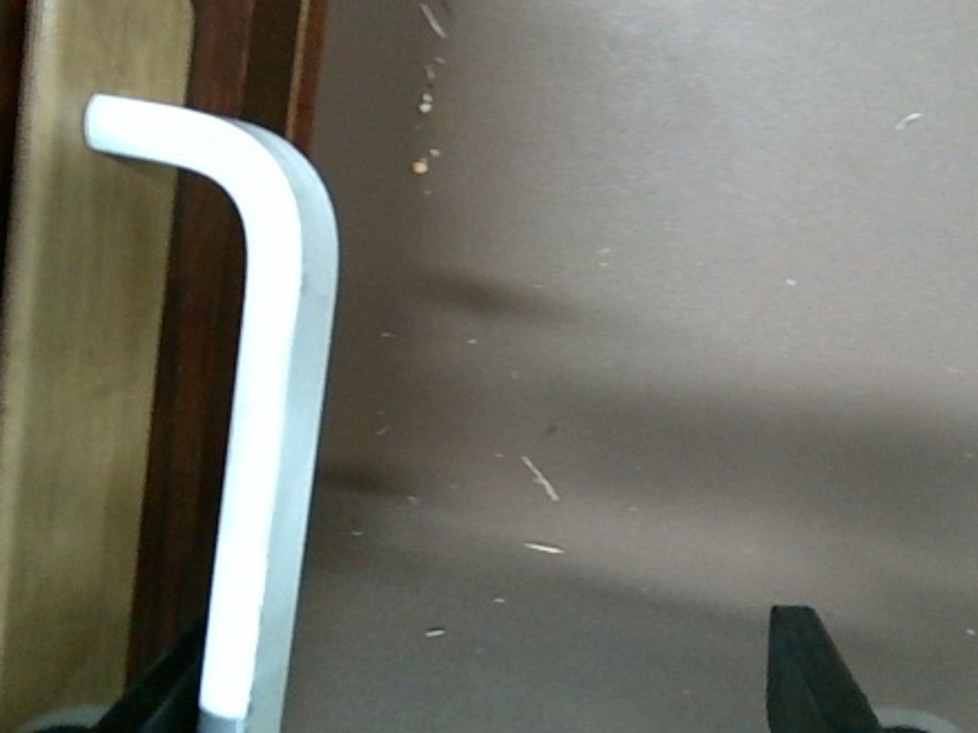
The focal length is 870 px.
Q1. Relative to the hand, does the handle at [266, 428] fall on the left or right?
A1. I'm going with left.

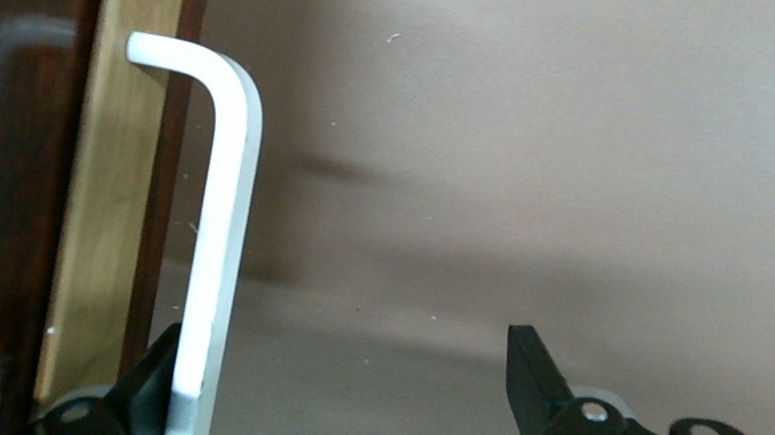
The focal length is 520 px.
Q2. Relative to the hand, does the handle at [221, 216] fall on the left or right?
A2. I'm going with left.

